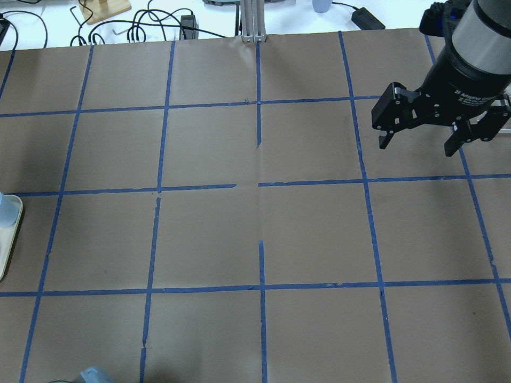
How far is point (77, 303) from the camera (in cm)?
79.4
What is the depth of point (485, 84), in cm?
36.5
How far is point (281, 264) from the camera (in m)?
0.801
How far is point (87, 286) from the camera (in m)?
0.803
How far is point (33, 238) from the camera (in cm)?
86.2
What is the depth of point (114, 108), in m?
0.999
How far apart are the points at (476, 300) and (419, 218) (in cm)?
19.4
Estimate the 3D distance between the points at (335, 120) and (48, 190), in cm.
72.7
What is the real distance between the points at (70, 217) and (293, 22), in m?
0.889
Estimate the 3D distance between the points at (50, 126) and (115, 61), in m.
0.261
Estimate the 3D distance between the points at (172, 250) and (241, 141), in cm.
31.8
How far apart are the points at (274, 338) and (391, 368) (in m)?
0.228
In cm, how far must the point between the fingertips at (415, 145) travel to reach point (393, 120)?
6.5
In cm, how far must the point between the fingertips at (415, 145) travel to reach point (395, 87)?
12.0
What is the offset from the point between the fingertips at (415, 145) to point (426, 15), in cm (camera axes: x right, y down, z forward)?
-3.1, -13.6, -9.9
